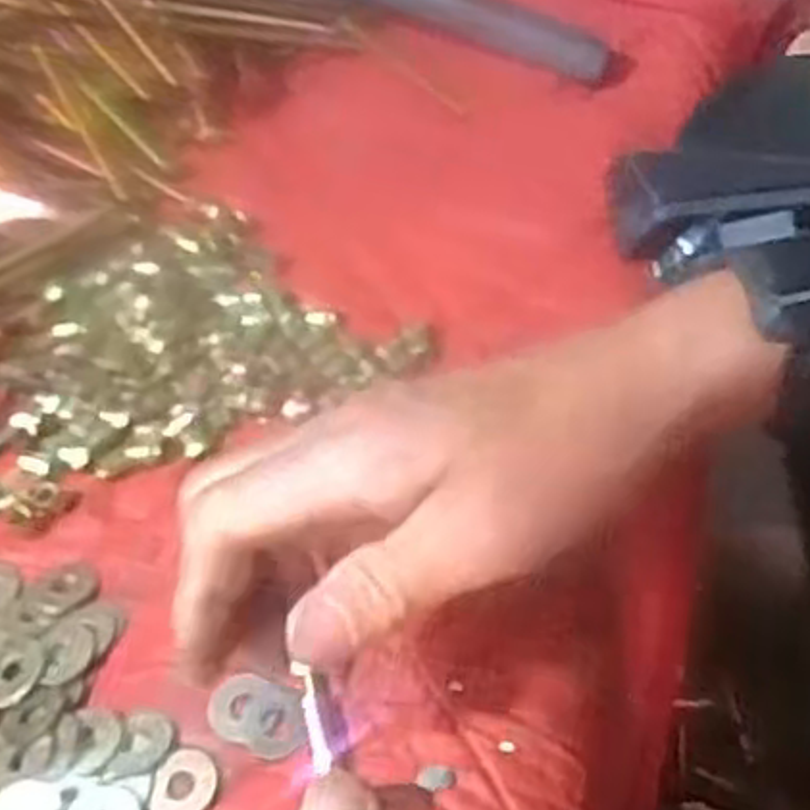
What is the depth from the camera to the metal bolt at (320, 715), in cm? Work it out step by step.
Edges: (305, 666), (323, 776)
True size parallel to the image plane ≈ 2.7 cm
Size in pixels = √((323 − 305)² + (776 − 666)²) = 111 px
Focal length ≈ 1240 px
Depth = focal length × true size ÷ size in pixels = 1240 × 2.7 ÷ 111 = 30.2 cm
